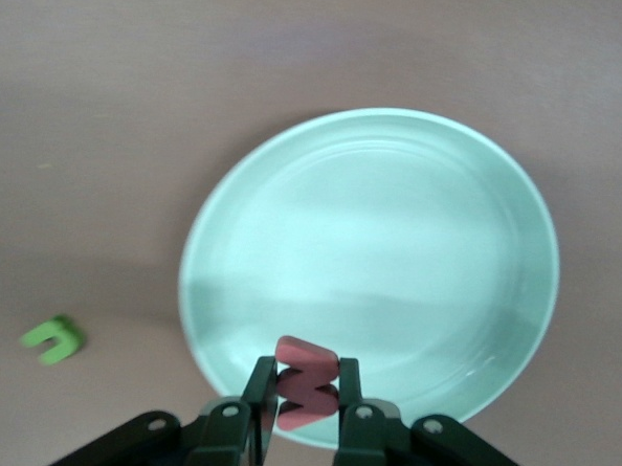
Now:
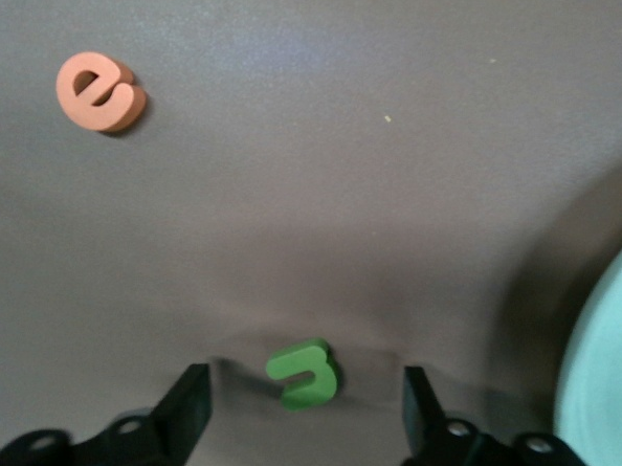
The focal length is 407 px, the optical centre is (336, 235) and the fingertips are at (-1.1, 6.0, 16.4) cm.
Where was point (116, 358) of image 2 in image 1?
out of view
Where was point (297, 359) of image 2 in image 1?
[42, 332]
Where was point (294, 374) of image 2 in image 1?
[43, 341]
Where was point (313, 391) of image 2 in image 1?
[57, 351]
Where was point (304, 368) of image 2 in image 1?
[48, 336]
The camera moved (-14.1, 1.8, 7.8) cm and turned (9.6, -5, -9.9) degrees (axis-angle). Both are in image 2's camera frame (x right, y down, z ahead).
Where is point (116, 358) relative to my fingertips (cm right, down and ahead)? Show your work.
In image 1: out of view, so can't triangulate
Depth by eye ~ 16.1 cm
Right of the camera ~ -8.8 cm
Down from the camera ~ 5.0 cm
From the fingertips = (right, down, depth) - fingertips = (-8.8, 5.0, 16.1) - (-1.1, 6.0, 16.4) = (-7.7, -1.0, -0.3) cm
Would closing now pinch that exact spot? no
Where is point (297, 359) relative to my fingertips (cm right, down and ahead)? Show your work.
In image 1: (42, 332)
Lens distortion: small
Corrected for the turn = (42, 332) rotated by (-9.6, 5, 9.9) degrees = (64, 350)
Parallax in x = 64 - 297 = -233 px
Pixels from centre = 64 - 336 = -272 px
Depth = (focal length * move right - pixels from centre * move ahead) / parallax = (407 * (-14.1) - (-272) * 7.8) / (-233) = (-5738.7 - (-2121.6)) / (-233) = -3617.1 / (-233) = 15.5 cm
Right of the camera = (x - centre x) * depth / focal length = (297 - 336) * 15.5 / 407 = -1.5 cm
Down from the camera = (y - centre y) * depth / focal length = (359 - 235) * 15.5 / 407 = 4.7 cm
From the fingertips = (right, down, depth) - fingertips = (-1.5, 4.7, 15.5) - (-1.1, 6.0, 16.4) = (-0.4, -1.3, -0.9) cm
Would closing now pinch that exact spot? maybe
